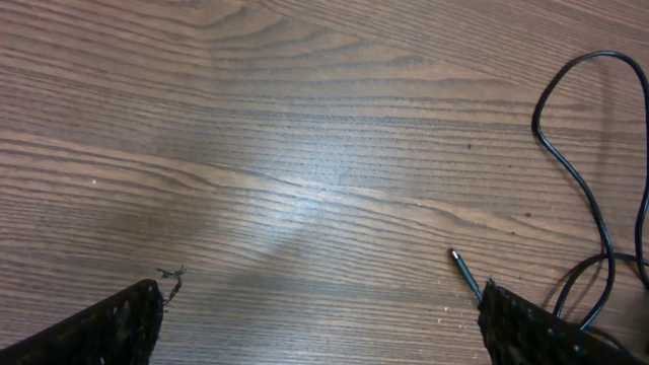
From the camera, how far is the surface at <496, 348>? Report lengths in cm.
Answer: The camera is 8.6 centimetres from the surface at <496, 348>.
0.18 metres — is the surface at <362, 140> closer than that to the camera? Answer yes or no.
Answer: No
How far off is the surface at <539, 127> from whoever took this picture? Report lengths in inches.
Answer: Close to 11.9 inches.
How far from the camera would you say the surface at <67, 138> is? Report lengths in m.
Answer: Depth: 0.207 metres.
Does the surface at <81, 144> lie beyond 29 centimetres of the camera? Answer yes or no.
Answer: No
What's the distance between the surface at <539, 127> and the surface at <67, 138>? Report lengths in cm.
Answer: Just about 37.5 centimetres.
